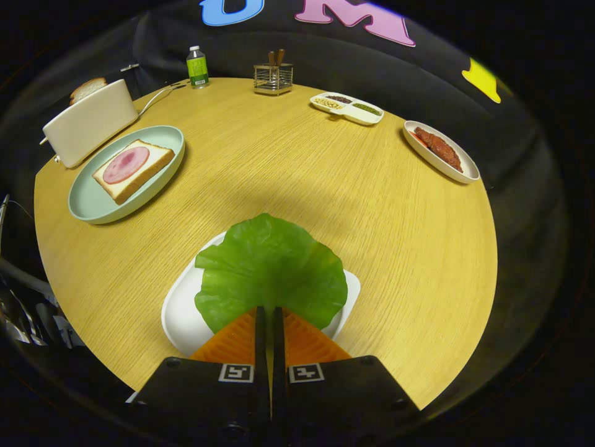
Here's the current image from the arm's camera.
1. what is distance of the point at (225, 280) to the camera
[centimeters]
15.0 centimeters
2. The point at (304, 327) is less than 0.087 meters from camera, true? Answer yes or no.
no
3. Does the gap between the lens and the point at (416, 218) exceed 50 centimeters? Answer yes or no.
no
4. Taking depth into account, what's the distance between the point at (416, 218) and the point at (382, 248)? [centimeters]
7.8 centimeters
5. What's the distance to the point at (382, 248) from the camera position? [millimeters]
209 millimeters
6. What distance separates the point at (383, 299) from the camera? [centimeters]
17.8 centimeters
